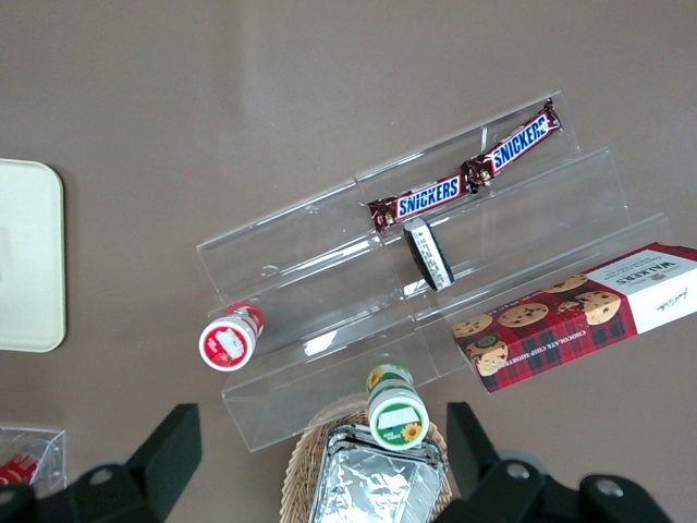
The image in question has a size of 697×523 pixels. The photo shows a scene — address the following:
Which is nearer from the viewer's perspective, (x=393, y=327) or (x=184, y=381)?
(x=393, y=327)

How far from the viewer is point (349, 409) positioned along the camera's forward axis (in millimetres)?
517

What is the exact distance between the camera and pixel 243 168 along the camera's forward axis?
1.848 feet

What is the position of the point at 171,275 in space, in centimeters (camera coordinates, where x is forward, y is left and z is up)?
(57.9, 24.6, -2.3)

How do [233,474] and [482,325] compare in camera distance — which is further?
[233,474]

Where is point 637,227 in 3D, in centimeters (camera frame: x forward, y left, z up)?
(57.5, -37.3, 4.1)

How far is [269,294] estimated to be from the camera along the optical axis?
1.905ft

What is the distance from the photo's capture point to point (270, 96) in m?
0.56

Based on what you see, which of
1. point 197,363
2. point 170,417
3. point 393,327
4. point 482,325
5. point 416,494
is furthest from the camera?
point 197,363

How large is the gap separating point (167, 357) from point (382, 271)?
1.047 feet

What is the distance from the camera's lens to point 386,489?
0.54 m

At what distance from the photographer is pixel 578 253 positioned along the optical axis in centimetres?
56.7

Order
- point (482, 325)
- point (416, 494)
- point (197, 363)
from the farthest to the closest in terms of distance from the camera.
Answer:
point (197, 363)
point (416, 494)
point (482, 325)

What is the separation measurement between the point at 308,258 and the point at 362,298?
0.09 meters

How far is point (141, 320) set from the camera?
1.929ft

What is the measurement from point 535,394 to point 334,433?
0.956ft

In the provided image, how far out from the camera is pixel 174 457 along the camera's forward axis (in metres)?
0.12

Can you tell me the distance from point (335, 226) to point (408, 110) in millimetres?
177

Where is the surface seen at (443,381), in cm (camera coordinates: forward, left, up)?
(61.7, -12.6, -17.7)

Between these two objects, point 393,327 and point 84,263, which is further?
point 84,263

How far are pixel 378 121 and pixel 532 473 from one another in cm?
51.6

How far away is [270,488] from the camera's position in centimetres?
63.0

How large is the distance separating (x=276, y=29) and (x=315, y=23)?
50 mm
